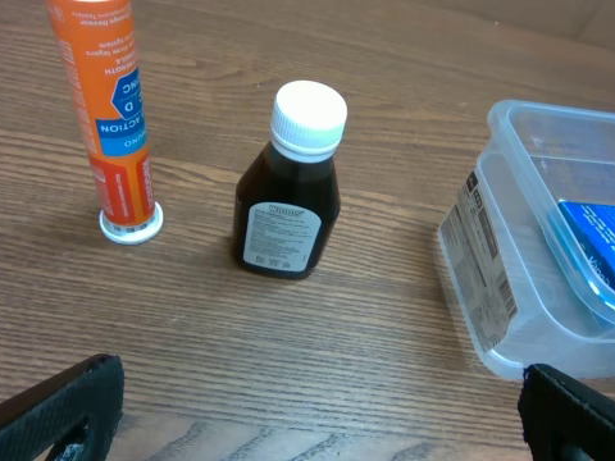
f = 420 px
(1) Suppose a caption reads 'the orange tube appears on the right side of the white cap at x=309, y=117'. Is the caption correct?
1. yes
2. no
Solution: 2
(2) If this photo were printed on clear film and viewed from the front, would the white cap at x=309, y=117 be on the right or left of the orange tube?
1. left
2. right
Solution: 2
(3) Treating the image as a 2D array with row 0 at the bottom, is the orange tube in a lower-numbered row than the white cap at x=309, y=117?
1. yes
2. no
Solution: 2
